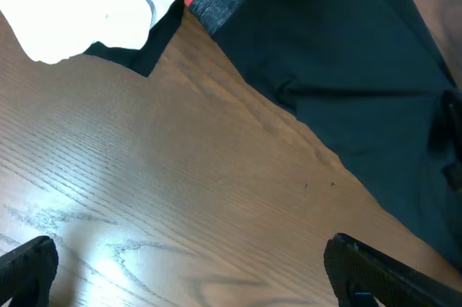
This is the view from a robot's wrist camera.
The horizontal and vertical correction to target the white garment near [61, 19] is 115 mm left and 64 mm up.
The white garment near [61, 19] is at a depth of 249 mm.
In the pointing direction, the distance still to close between the jaws and the dark cloth near [140, 60] is 232 mm.
The side of the gripper that the dark cloth near [140, 60] is on is the left.
